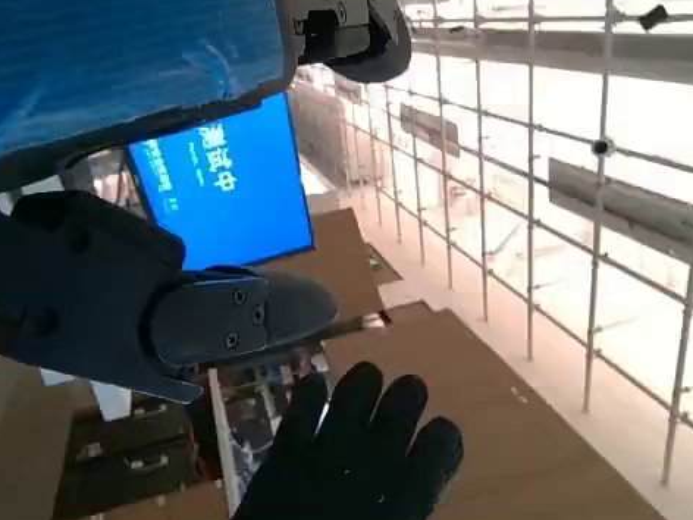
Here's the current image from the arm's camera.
How long would a straight line from pixel column 201, row 248 to pixel column 242, row 207 be?
A. 25.8 cm
B. 120.7 cm
C. 11.9 cm
D. 55.8 cm
C. 11.9 cm
Assess if pixel column 204, row 174 is at a larger distance from the camera than pixel column 96, row 467.
A. Yes
B. No
B. No
Give me the depth of pixel column 212, row 154.
A. 108.8 cm
B. 226.7 cm
A. 108.8 cm
Estimate the camera's range to pixel column 184, row 215.
A. 111.9 cm
B. 50.7 cm
C. 75.3 cm
D. 166.2 cm
A. 111.9 cm
i need the depth for pixel column 242, row 207
A. 33.5 cm
B. 114.0 cm
C. 210.3 cm
D. 61.8 cm
B. 114.0 cm
Estimate the camera's range to pixel column 201, row 248.
A. 360.4 cm
B. 115.1 cm
C. 246.3 cm
D. 168.4 cm
B. 115.1 cm
